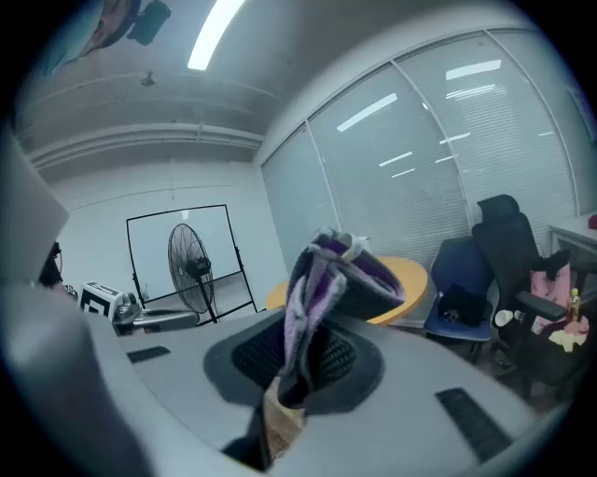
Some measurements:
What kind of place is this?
It is an indoor office or lab room with frosted or blind-covered glass panels along one wall.
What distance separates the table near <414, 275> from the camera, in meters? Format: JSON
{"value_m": 0.61}
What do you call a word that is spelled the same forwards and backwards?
A palindrome
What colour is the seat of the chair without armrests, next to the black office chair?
Blue
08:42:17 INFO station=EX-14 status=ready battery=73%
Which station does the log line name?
The log line names station EX-14.
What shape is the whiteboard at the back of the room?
Rectangular
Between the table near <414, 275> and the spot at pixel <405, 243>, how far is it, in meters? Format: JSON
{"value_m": 0.47}
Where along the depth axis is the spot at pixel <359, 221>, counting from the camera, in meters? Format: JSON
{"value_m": 1.23}
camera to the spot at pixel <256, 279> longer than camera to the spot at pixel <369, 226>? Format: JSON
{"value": true}
